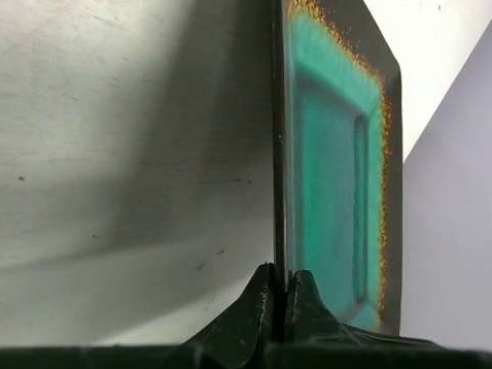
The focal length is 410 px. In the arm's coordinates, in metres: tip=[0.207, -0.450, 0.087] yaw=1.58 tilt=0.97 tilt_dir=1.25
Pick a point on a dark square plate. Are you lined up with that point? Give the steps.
Dark square plate: pixel (337, 70)
Where the gripper would land if lowered vertically: (165, 189)
Offset right in the picture ≈ 0.104 m
Offset up in the picture ≈ -0.011 m, after correcting for the viewing angle (in raw pixels, the point is above the landing spot)
Picture right, in the arm's axes = (cos(yaw), sin(yaw)) = (cos(1.58), sin(1.58)) = (-0.009, 1.000)
Picture up, in the arm's axes = (-sin(yaw), cos(yaw)) = (-1.000, -0.009)
Move = offset right * picture right + offset up * picture up = 0.104 * (-0.009, 1.000) + (-0.011) * (-1.000, -0.009) = (0.010, 0.104) m
Target = tip + move = (0.207, -0.450) + (0.010, 0.104) = (0.217, -0.346) m
Distance to move = sqrt(0.010^2 + 0.104^2) = 0.104 m
Lined up (within 0.02 m)? 0.104 >= 0.02, so no
